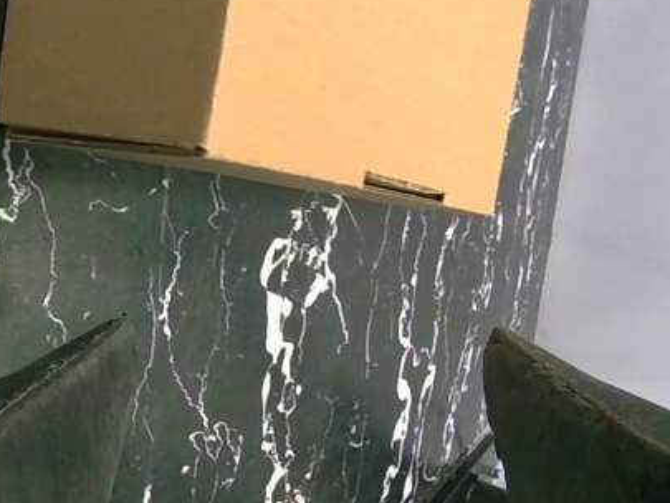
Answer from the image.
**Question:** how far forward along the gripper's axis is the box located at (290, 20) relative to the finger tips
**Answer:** Looks like 3.5 centimetres.

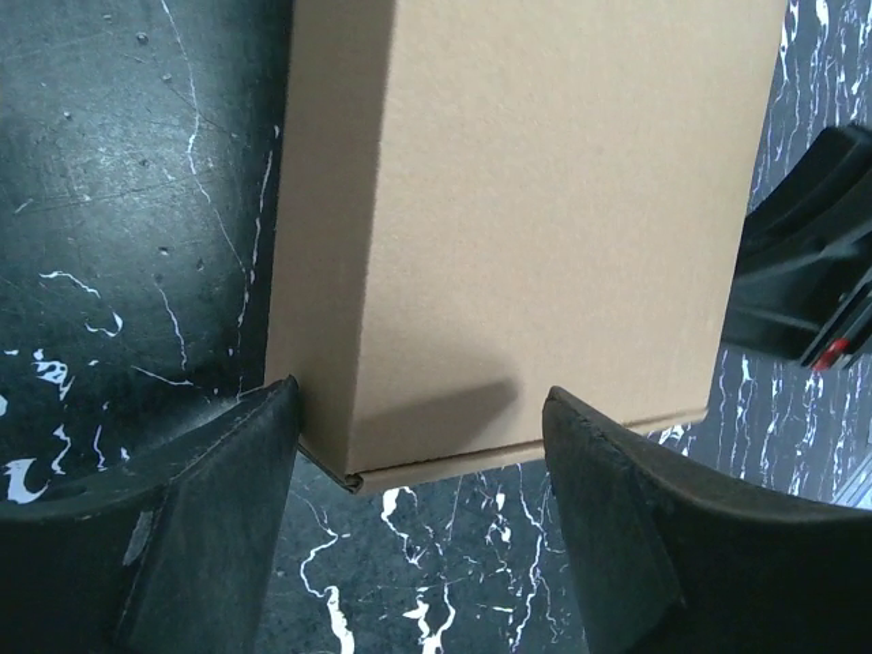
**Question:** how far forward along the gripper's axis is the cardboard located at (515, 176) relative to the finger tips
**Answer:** Looks like 3.9 centimetres.

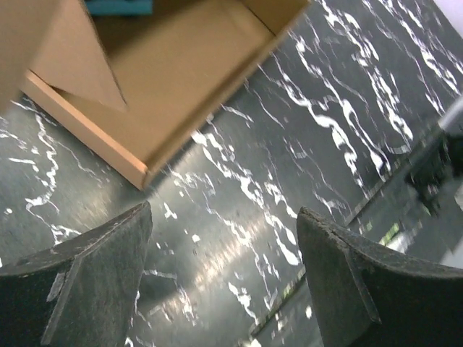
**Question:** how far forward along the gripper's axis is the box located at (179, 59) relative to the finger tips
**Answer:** Looks like 20.6 centimetres.

